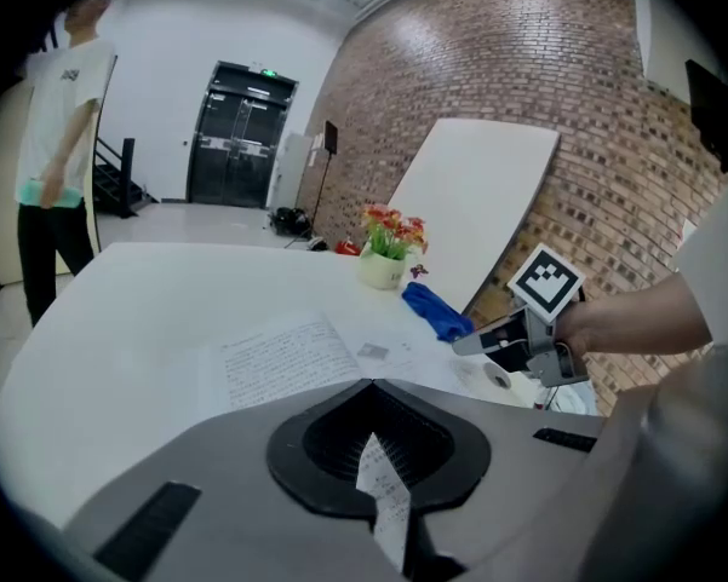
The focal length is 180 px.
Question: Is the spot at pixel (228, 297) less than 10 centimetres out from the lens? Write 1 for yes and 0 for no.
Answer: 0

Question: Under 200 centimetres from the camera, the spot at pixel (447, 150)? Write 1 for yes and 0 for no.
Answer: 1

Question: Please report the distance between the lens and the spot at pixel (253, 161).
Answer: It's roughly 349.8 centimetres from the lens.

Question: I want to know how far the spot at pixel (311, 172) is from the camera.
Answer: I'd estimate 309.3 centimetres.

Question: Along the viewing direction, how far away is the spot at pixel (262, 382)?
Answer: It's roughly 16.5 centimetres from the lens.

